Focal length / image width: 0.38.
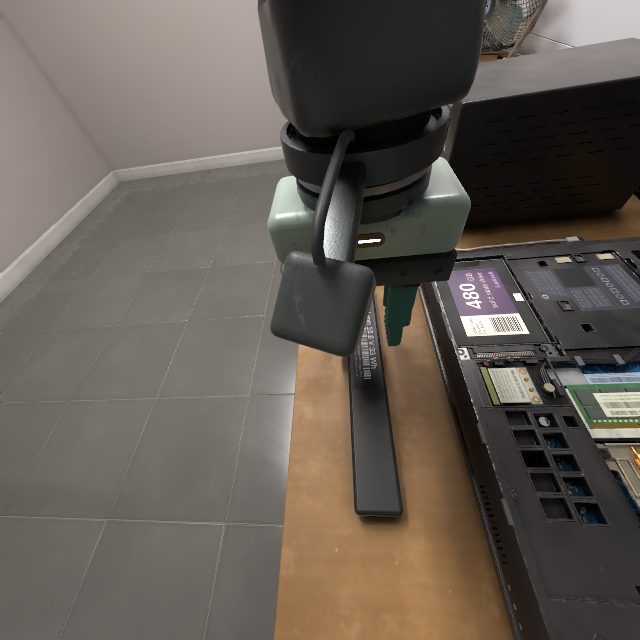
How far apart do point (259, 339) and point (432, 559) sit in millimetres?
1113

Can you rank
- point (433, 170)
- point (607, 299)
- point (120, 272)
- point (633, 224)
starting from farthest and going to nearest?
point (120, 272), point (633, 224), point (607, 299), point (433, 170)

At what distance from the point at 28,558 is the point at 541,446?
4.585 ft

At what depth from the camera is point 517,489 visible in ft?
0.509

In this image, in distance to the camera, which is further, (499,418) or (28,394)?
(28,394)

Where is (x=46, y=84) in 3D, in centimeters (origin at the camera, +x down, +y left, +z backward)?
(-177.4, 206.1, -200.6)

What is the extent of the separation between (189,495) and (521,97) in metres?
1.170

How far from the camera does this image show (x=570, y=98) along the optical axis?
0.782 feet

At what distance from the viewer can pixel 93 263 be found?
1.785 metres

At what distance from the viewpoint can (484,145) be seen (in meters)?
0.270

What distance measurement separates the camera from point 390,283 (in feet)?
0.508

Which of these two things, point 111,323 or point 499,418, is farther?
point 111,323

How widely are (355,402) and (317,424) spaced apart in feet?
0.123

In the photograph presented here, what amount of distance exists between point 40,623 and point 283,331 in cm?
130.3

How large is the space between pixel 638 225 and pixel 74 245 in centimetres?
277.3

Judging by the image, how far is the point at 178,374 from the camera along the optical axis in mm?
1162

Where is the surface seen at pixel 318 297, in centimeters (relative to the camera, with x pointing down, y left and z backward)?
(-0.6, 0.0, -6.7)

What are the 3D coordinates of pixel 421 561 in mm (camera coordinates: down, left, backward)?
(147, -62, -163)

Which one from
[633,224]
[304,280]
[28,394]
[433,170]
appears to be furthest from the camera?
[28,394]

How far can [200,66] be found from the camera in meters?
1.940

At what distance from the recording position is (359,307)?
6.5 centimetres

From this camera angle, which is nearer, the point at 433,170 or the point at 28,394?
the point at 433,170

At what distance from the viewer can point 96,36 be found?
1.830 metres
